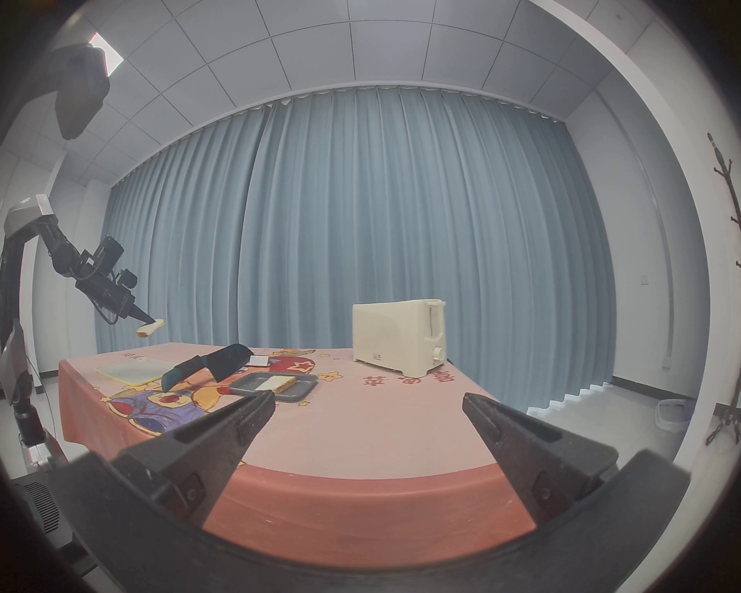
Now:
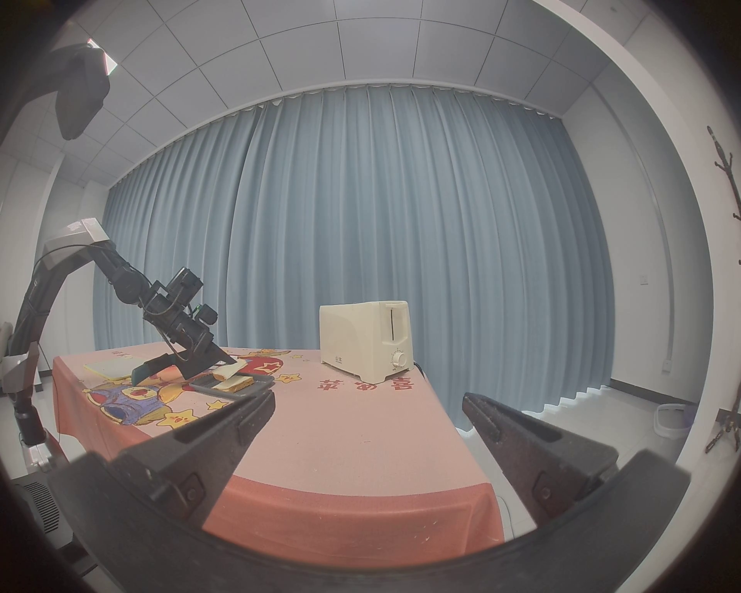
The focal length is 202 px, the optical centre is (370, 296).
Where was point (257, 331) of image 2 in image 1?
[269, 331]
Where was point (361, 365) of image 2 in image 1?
[404, 360]
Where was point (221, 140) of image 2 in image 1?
[229, 138]
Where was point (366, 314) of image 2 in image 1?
[409, 312]
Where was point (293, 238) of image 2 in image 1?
[306, 237]
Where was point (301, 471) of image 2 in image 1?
[394, 460]
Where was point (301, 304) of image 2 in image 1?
[315, 303]
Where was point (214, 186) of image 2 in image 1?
[222, 185]
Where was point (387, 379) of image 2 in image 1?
[428, 373]
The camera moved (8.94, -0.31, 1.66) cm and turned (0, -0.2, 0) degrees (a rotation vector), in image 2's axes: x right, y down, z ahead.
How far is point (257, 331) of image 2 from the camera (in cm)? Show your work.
In image 1: (269, 331)
Lens distortion: too large to triangulate
Estimated depth: about 120.8 cm
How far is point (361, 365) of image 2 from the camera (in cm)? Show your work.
In image 1: (404, 360)
Lens distortion: small
Without the rotation = (404, 360) rotated by (0, 0.2, 0) degrees = (405, 360)
Shift in x = 405 - 361 = 44 px
Pixels from centre = 405 - 370 = 35 px
Depth = (focal length * move right - pixels from centre * move ahead) / shift = (202 * 8.94 - 35 * 1.66) / 44 = (1805.88 - 58.1) / 44 = 1747.78 / 44 = 39.7 cm
